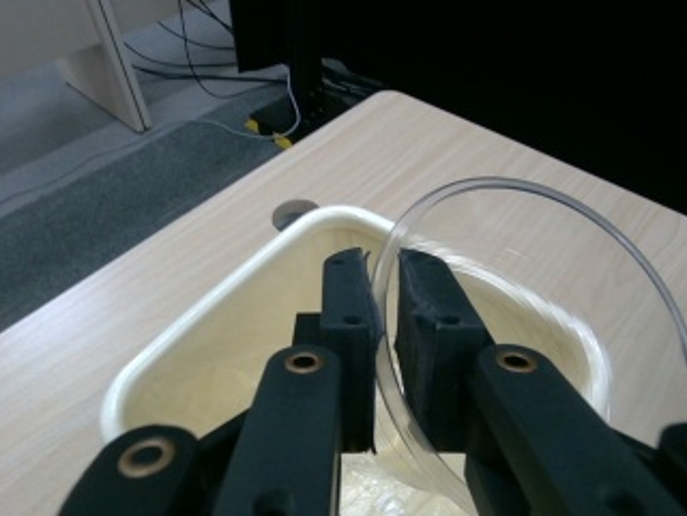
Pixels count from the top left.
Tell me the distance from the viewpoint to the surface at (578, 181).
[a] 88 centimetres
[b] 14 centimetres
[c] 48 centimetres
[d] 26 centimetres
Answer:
[c]
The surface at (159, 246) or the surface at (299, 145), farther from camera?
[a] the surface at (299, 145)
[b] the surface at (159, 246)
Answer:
[a]
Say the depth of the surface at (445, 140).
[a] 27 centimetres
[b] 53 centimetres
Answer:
[b]
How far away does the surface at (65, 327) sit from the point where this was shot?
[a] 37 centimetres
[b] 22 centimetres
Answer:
[a]
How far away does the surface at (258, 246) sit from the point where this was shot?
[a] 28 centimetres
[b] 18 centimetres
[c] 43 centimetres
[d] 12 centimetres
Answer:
[c]
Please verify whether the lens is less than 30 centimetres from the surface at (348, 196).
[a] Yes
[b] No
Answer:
[b]
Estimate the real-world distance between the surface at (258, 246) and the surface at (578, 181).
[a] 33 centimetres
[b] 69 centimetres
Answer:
[a]
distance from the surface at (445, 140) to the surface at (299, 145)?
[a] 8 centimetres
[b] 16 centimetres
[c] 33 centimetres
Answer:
[b]
